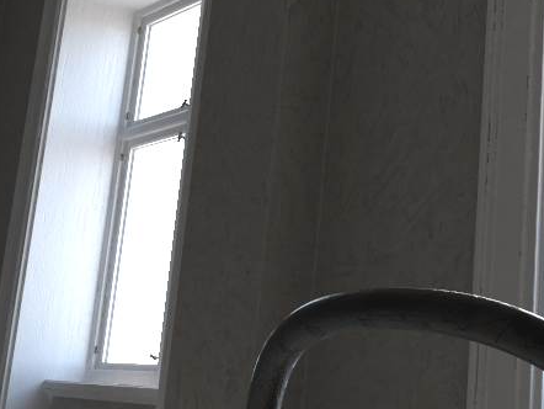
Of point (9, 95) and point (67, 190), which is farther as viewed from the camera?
point (9, 95)

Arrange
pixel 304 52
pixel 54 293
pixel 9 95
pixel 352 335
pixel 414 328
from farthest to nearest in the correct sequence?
1. pixel 9 95
2. pixel 54 293
3. pixel 304 52
4. pixel 352 335
5. pixel 414 328

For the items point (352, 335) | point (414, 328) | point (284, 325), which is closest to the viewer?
point (414, 328)

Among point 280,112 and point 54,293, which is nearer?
point 280,112

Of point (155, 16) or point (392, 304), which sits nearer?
point (392, 304)

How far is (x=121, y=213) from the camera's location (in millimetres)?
5341

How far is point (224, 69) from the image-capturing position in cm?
361

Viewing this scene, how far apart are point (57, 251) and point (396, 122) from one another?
2.51 meters

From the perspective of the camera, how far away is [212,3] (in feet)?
12.4

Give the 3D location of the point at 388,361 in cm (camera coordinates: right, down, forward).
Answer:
(32, 43, 300)

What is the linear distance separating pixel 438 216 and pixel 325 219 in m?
0.50

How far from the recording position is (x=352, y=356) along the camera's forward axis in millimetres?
3124

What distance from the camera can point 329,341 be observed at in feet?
10.6

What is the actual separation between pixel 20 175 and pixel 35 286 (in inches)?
22.2

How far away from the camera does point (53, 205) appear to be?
5.22 metres

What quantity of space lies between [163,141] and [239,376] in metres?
2.18

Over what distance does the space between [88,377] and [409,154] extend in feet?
8.70

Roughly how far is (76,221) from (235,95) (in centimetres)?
198

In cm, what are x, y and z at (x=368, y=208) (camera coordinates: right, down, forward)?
(28, 1, 319)

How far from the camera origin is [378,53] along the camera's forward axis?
328 centimetres

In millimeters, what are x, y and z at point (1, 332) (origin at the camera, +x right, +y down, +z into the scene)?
(-1241, 583, 5136)

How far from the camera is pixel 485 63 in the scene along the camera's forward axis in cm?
285

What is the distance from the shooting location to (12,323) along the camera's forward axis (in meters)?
5.07
